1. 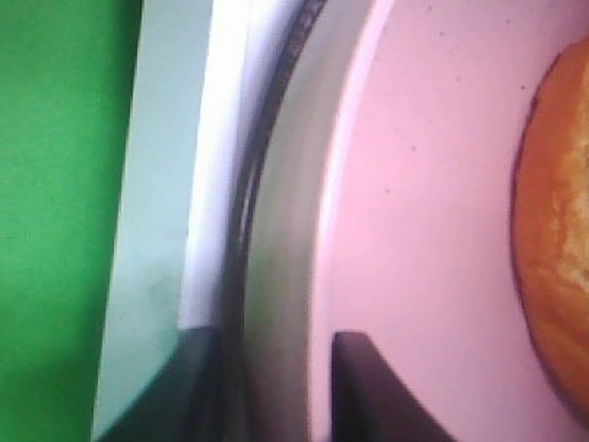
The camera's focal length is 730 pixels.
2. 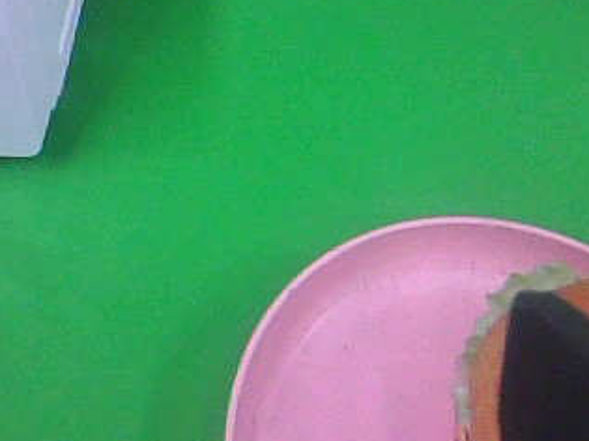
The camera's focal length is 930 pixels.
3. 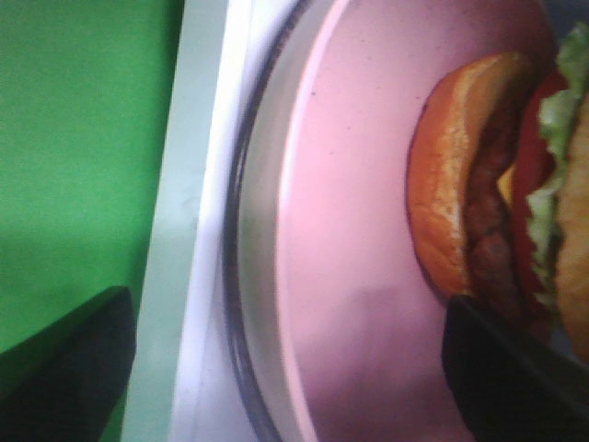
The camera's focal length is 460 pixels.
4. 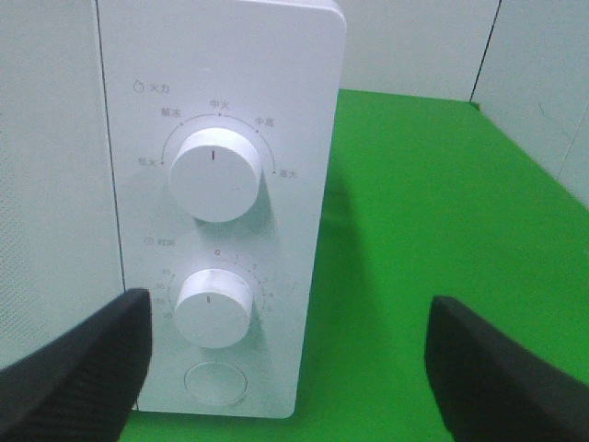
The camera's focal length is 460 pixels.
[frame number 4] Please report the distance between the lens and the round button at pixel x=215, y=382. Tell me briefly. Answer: Its depth is about 25.5 centimeters.
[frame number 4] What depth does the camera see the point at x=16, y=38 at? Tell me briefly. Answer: Maybe 16.9 centimeters.
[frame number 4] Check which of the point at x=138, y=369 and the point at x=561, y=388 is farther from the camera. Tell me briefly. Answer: The point at x=138, y=369 is more distant.
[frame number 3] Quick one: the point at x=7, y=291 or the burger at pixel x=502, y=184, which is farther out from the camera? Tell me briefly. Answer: My answer is the burger at pixel x=502, y=184.
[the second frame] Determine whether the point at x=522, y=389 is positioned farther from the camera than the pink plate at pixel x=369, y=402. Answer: no
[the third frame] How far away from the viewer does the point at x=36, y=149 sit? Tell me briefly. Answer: Roughly 12.9 centimeters.
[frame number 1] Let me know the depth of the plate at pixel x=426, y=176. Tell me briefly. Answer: About 15.9 centimeters from the camera.
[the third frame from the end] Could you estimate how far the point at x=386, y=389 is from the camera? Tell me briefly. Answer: I'd estimate 39.7 centimeters.
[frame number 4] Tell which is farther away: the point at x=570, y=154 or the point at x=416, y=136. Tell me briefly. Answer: The point at x=416, y=136, it's more distant.
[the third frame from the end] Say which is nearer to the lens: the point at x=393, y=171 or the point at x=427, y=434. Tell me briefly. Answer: I'd say the point at x=427, y=434.
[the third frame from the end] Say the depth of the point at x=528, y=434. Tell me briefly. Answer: Approximately 11.9 centimeters.
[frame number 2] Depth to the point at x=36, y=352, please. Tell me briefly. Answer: It's about 40.1 centimeters away.
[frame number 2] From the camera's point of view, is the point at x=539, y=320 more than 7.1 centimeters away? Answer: yes
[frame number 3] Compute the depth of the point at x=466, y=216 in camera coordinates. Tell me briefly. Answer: Estimated at 16.3 centimeters.
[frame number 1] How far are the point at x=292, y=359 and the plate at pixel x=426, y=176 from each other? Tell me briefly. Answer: 6.7 centimeters
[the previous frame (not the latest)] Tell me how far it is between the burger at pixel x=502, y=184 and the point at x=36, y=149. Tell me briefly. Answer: approx 14.0 centimeters
